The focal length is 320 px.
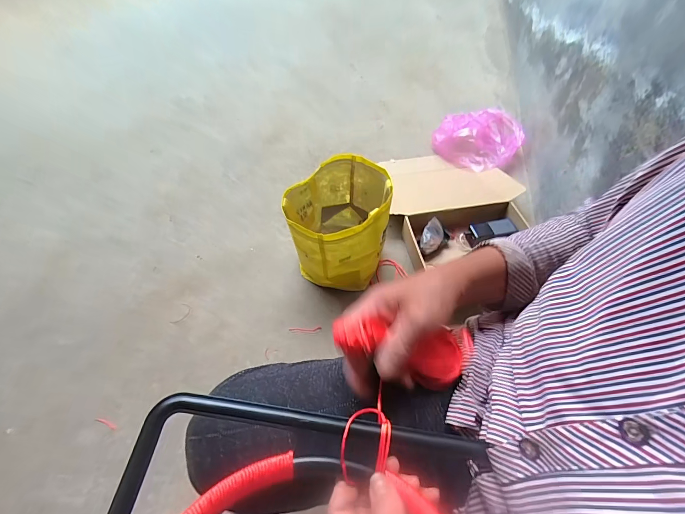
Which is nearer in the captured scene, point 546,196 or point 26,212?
point 546,196

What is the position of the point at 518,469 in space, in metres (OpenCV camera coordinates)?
(0.137, 0.165, 0.251)

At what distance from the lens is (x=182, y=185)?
1.125 meters

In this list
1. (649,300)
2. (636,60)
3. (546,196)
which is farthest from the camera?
(546,196)

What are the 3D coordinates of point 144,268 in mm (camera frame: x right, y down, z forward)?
(-557, 31, 911)

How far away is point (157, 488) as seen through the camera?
2.078 feet

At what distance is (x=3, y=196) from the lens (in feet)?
3.612

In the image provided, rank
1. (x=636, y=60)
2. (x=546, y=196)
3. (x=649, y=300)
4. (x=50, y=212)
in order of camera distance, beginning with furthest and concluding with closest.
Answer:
(x=50, y=212) > (x=546, y=196) > (x=636, y=60) > (x=649, y=300)

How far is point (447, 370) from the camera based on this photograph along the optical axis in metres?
0.317

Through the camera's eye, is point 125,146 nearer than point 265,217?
No

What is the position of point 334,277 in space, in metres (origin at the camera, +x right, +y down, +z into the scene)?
(-0.020, 0.050, 0.803)

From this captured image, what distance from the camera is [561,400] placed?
0.998ft

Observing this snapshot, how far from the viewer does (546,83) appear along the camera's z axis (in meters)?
1.014

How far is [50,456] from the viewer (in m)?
0.646

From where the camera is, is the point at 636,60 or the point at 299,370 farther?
the point at 636,60

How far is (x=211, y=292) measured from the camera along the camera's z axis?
0.878 meters

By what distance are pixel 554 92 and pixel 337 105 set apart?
72.4cm

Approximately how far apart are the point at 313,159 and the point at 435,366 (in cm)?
99.6

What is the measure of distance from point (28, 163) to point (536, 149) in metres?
1.769

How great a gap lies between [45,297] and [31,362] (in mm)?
199

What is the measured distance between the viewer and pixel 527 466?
24.9 centimetres

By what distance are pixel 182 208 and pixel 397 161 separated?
2.394ft

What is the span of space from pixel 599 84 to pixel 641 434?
875 mm
